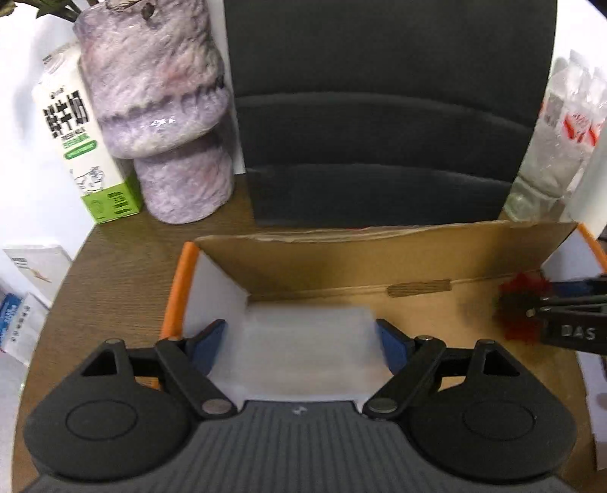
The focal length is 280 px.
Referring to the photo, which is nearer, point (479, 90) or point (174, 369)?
point (174, 369)

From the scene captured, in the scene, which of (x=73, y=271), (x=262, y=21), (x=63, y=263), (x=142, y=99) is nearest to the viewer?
(x=262, y=21)

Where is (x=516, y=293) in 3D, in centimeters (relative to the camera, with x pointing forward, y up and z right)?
(18.6, -3.2, 17.9)

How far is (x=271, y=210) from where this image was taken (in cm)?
26.3

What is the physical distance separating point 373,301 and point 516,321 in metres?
0.12

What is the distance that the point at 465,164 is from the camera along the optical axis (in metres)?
0.21

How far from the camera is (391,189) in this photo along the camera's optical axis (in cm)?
23.8

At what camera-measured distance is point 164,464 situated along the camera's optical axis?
0.04 meters

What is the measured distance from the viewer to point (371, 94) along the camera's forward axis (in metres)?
0.18

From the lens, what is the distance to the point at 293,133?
207 millimetres

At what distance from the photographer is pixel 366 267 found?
0.626ft

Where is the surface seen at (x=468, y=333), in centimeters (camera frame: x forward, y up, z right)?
(18.2, -5.9, 12.6)

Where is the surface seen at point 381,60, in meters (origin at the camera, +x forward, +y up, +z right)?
(0.158, 0.135, 0.055)

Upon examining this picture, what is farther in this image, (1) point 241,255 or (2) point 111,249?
(2) point 111,249

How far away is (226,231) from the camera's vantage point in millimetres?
274

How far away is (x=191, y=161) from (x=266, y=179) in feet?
0.24

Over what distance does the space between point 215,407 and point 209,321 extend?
0.11 m

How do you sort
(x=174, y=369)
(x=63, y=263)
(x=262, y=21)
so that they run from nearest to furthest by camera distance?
(x=174, y=369) → (x=262, y=21) → (x=63, y=263)

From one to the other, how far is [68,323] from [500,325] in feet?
1.29

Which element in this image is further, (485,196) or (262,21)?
(485,196)

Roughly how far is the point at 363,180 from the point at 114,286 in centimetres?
25.6

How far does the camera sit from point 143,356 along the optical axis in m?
0.09

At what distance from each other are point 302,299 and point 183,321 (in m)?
0.10
